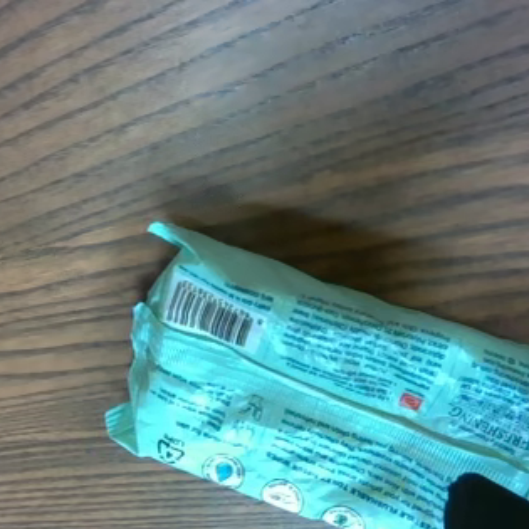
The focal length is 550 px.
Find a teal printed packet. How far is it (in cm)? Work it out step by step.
Pixel: (321, 397)
Edge pixels: (312, 517), (384, 302)
Apparent size = sqrt((384 - 312)^2 + (517 - 302)^2) = 227 px
Real size ≈ 6.5 cm
Distance = focal length * real size / apparent size = 550 * 6.5 / 227 = 15.7 cm
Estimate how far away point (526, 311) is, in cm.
15.6
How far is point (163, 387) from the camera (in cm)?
16.2
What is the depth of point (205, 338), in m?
0.151
